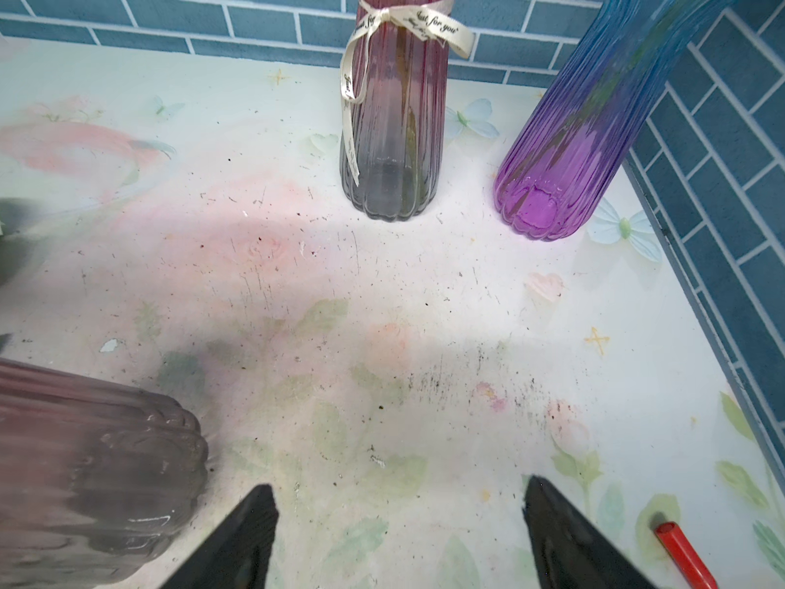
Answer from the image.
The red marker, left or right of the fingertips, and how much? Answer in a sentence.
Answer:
The arm's lateral step to align the jaws with the red marker is 198 millimeters to the right.
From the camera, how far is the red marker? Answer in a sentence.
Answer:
The red marker sits 238 millimeters from the camera.
